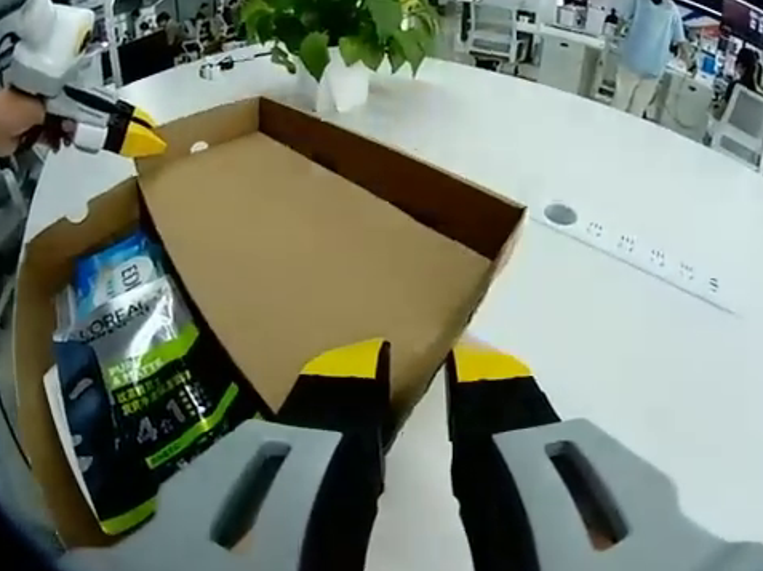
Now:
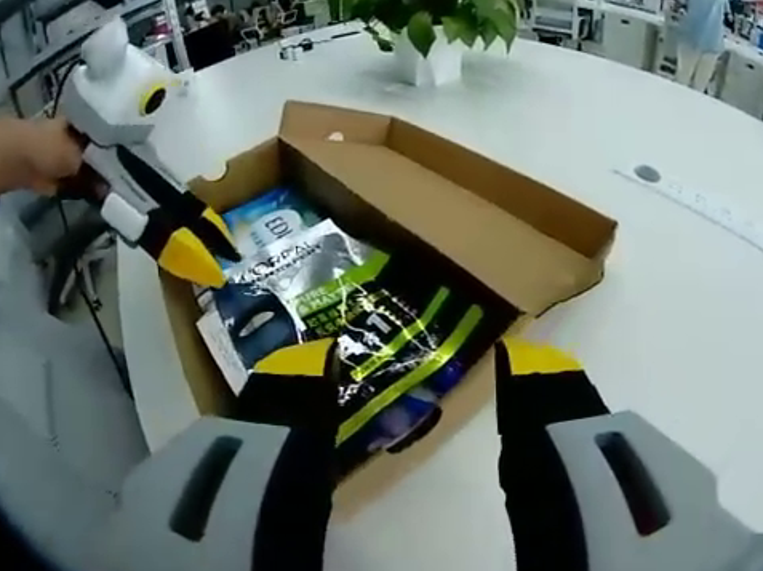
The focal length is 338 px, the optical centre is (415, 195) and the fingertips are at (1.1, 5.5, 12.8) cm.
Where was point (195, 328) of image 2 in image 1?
[42, 380]
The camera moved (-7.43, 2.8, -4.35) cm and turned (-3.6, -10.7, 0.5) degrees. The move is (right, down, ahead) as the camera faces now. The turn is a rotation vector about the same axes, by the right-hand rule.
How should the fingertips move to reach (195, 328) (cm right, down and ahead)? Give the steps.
Same point in image 1: (42, 380)
Lens distortion: too large to triangulate
Depth by eye ≈ 18.3 cm
Right of the camera ≈ -15.1 cm
Down from the camera ≈ 9.2 cm
Offset = (right, down, depth) - fingertips = (-15.1, 9.2, 18.3) - (1.1, 5.5, 12.8) = (-16.2, 3.7, 5.5) cm
If I closed now, would that point be between the fingertips? no
